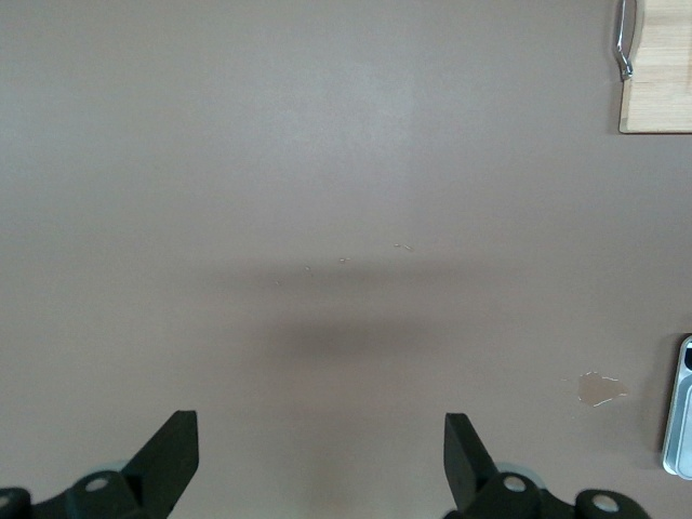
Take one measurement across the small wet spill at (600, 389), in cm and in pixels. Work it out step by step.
Real size ≈ 6.8 cm
Edges: (579, 389), (628, 389)
Size in the image = 628 - 579 = 49 px
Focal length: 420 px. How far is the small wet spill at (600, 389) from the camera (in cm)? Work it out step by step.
Distance from the camera = focal length · real size / size in the image = 420 · 6.8 / 49 = 58.3 cm
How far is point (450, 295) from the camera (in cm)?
54.8
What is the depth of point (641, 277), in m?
0.539
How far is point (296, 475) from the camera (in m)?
0.605
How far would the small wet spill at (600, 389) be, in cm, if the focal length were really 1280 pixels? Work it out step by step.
Distance from the camera = focal length · real size / size in the image = 1280 · 6.8 / 49 = 177.6 cm
